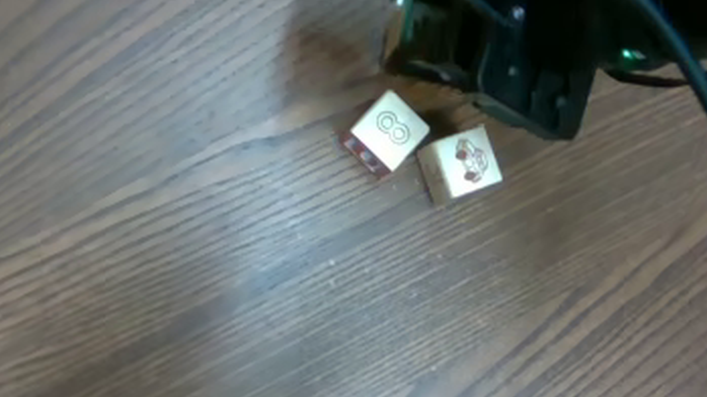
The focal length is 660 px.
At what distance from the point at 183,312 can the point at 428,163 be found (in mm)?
151

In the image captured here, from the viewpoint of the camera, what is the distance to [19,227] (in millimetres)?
321

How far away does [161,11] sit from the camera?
1.142 ft

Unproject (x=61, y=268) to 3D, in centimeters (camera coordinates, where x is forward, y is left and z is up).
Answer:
(32.3, 14.9, -3.6)

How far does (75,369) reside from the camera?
32.0cm

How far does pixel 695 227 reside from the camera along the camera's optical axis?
1.313 feet

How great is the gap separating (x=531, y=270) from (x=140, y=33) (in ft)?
0.820

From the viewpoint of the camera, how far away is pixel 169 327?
1.088 feet

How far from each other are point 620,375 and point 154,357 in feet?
0.854

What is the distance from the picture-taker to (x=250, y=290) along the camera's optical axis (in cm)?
34.2

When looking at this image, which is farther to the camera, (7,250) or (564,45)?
(7,250)

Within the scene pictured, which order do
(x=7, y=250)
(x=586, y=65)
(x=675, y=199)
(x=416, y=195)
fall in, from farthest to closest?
(x=675, y=199)
(x=416, y=195)
(x=7, y=250)
(x=586, y=65)

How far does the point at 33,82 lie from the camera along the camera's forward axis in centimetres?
33.0

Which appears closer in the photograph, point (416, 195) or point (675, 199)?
point (416, 195)

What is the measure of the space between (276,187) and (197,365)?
0.102 metres

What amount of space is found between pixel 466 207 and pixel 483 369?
3.54 inches

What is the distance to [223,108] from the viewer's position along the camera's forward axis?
0.350m

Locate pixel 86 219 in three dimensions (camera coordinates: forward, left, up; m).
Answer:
(0.329, 0.138, -0.011)

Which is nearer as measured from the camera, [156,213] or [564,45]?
[564,45]

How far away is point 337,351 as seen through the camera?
1.144 ft

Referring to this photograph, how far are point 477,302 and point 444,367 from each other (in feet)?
0.131

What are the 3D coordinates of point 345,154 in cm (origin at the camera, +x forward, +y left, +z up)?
(36.1, 0.5, 2.3)

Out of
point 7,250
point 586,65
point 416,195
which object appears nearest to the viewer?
point 586,65
